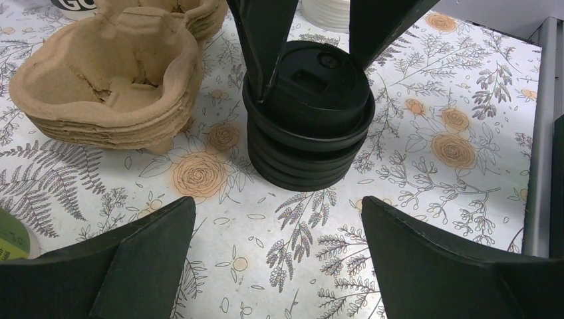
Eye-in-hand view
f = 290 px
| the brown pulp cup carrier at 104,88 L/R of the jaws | Left |
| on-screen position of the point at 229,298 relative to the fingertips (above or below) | Below |
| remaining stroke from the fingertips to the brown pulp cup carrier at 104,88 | 10.9 centimetres |
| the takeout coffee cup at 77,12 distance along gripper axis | 24.6 centimetres |
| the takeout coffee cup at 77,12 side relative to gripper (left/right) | Left |
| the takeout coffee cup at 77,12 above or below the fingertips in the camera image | Above |
